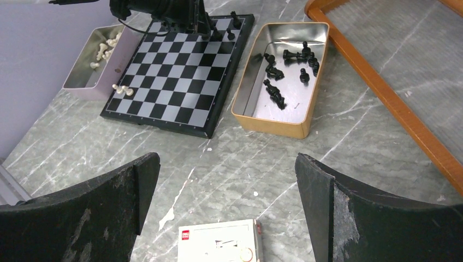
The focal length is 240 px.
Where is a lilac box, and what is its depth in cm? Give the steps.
Location: (85, 82)
Opposite edges: (82, 98), (122, 25)
Size in the image = √((122 - 82)² + (98 - 25)²) = 83 px
Real size ≈ 21.2 cm
Depth = focal length · real size / size in the image = 240 · 21.2 / 83 = 61.3 cm
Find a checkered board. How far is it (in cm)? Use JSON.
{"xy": [179, 73], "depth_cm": 49.0}
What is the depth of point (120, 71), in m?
0.56
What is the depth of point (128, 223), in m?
0.11
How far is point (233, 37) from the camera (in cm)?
48.1
